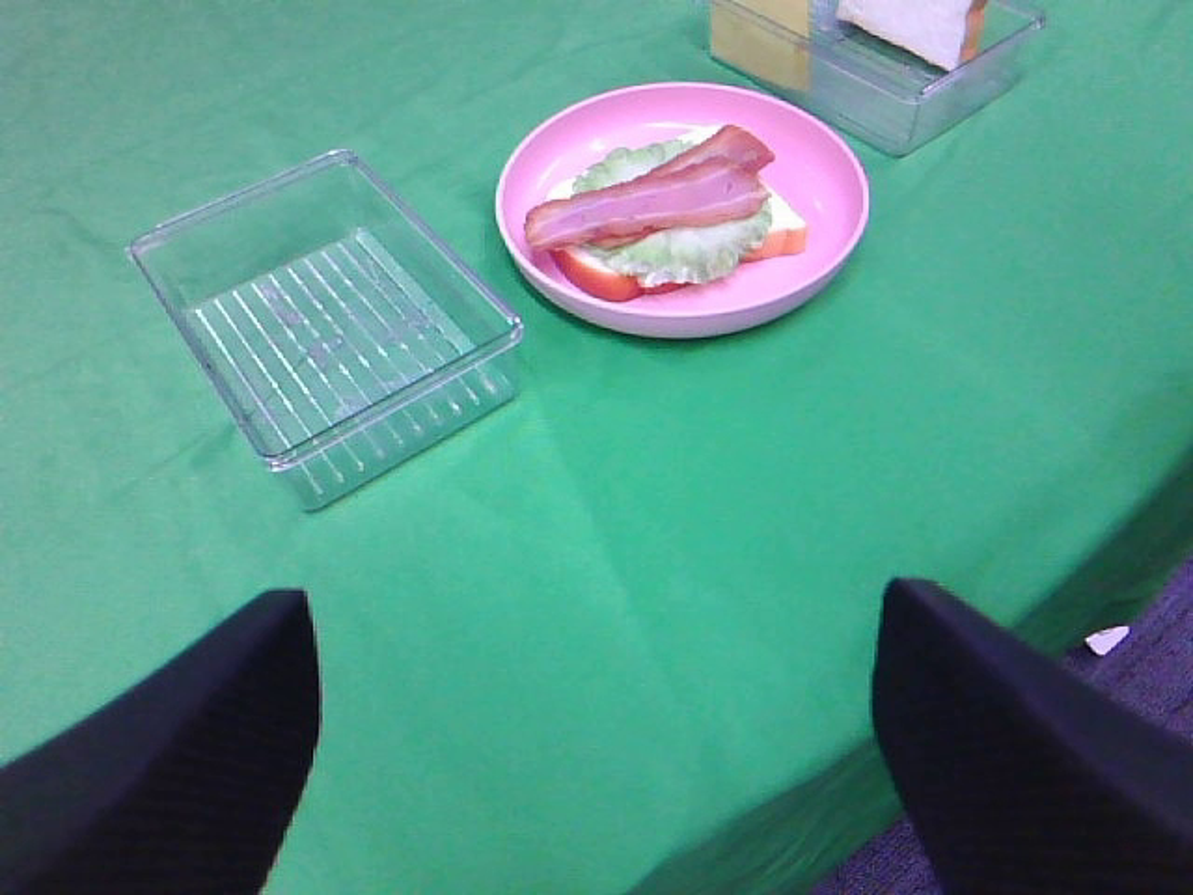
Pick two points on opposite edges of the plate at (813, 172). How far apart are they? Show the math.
Real span ≈ 20.7 cm
Edges: (496, 209), (867, 209)
Span in pixels = 867 − 496 = 371 px
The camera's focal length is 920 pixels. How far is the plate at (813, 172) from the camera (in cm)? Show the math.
Depth = focal length × real span ÷ span in pixels = 920 × 20.7 ÷ 371 = 51.3 cm
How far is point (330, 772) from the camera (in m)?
0.354
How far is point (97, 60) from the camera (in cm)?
70.9
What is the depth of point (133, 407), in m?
0.479
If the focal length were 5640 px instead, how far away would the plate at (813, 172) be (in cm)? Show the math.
Depth = focal length × real span ÷ span in pixels = 5640 × 20.7 ÷ 371 = 314.7 cm
